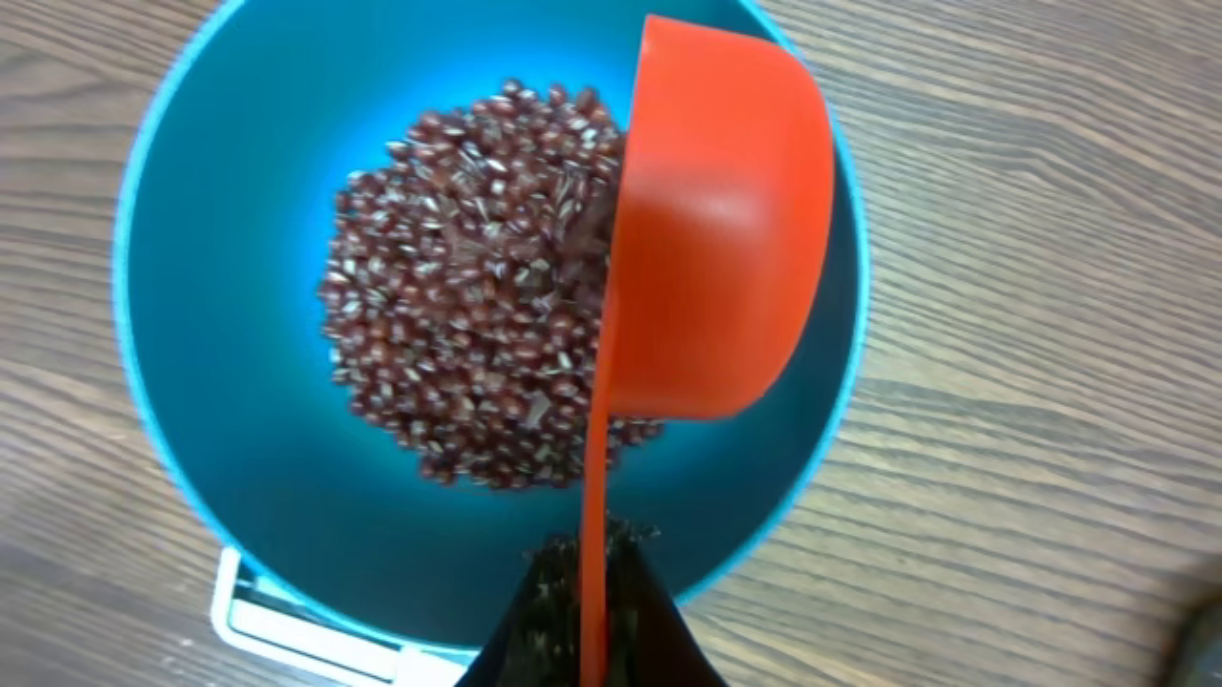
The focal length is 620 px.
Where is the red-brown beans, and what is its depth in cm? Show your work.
Position in the image: (459, 334)
Edge pixels: (437, 481), (487, 98)
Size in pixels = sqrt((487 - 437)^2 + (481 - 98)^2) = 386 px
Actual size: about 11.7 cm
Depth = focal length * actual size / size in pixels = 620 * 11.7 / 386 = 18.8 cm
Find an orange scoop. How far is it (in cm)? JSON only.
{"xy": [716, 249], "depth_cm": 9.5}
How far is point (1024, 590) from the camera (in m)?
0.233
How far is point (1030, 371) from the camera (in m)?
0.231
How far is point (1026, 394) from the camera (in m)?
0.231
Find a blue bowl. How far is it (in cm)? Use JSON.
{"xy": [182, 458], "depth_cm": 14.0}
